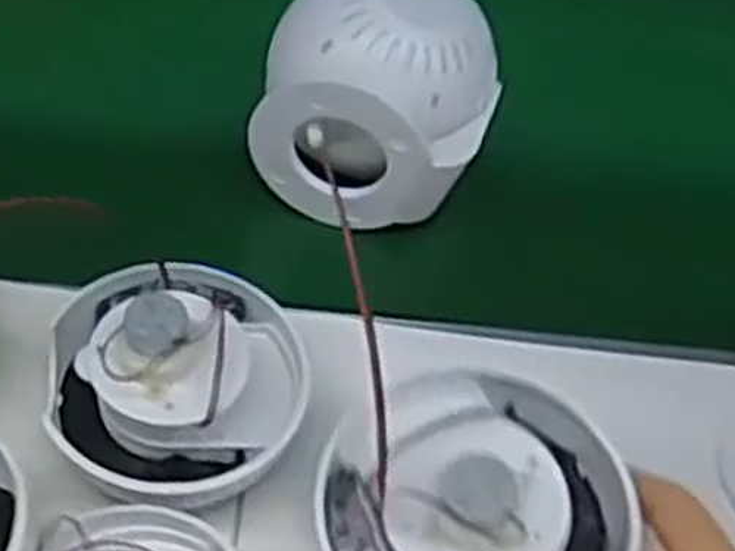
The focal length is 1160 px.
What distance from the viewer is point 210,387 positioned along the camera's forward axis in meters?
0.45

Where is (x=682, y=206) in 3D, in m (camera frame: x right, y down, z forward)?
(0.223, -0.053, 0.932)

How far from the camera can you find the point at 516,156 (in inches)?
36.67

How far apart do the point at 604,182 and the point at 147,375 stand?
56.5cm

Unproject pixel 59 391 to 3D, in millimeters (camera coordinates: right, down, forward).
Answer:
(-128, 49, 474)

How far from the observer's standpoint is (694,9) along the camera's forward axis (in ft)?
2.95

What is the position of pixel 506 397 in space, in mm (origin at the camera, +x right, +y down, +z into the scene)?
(50, 46, 475)

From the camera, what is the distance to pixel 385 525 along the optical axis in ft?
1.41

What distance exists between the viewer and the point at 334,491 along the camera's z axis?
45.3 centimetres

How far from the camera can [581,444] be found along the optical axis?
1.535ft

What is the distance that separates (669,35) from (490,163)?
154mm

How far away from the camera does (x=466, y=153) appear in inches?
21.85

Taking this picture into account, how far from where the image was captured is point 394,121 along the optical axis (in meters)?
0.52

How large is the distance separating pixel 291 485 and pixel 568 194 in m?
0.52

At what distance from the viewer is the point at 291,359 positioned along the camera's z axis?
0.48 meters
